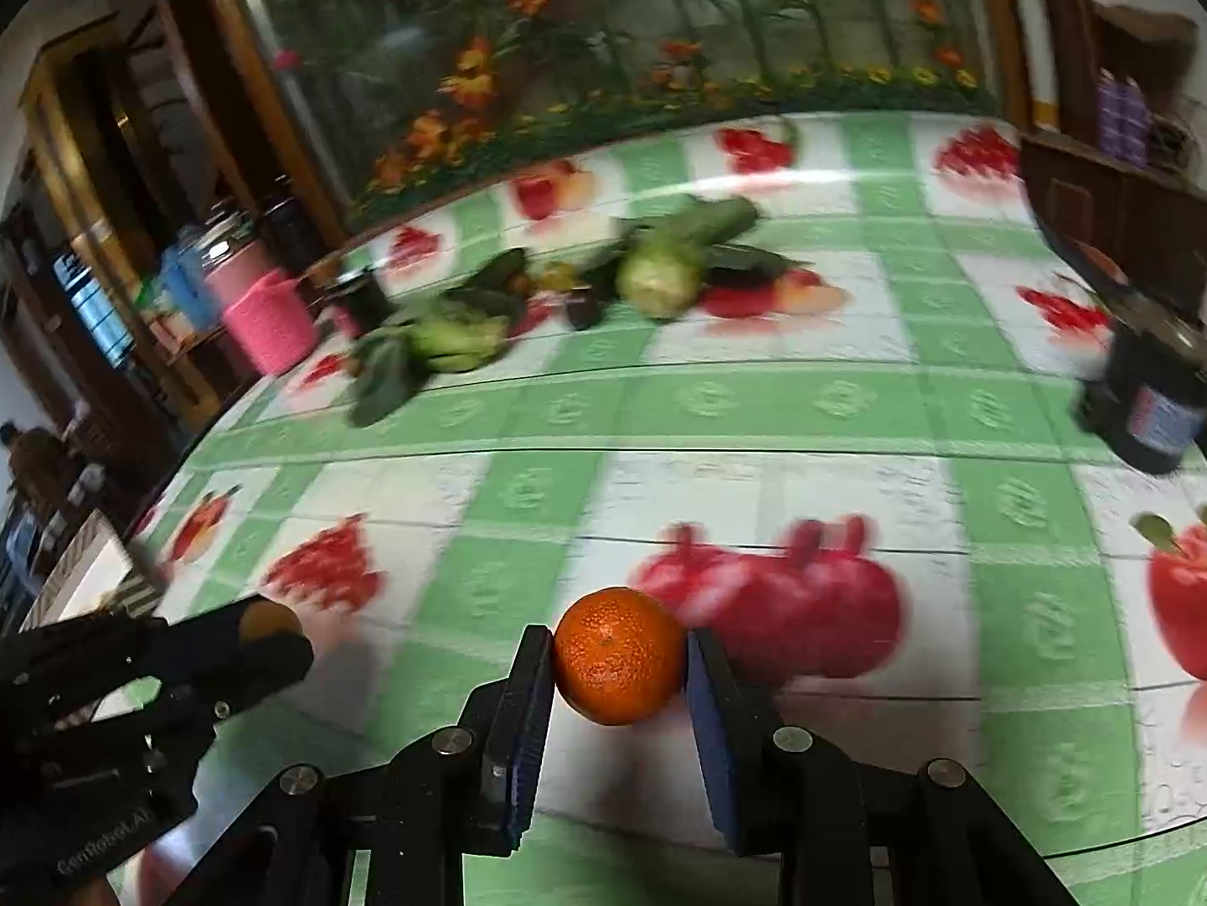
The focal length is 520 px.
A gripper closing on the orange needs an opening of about 29 millimeters.
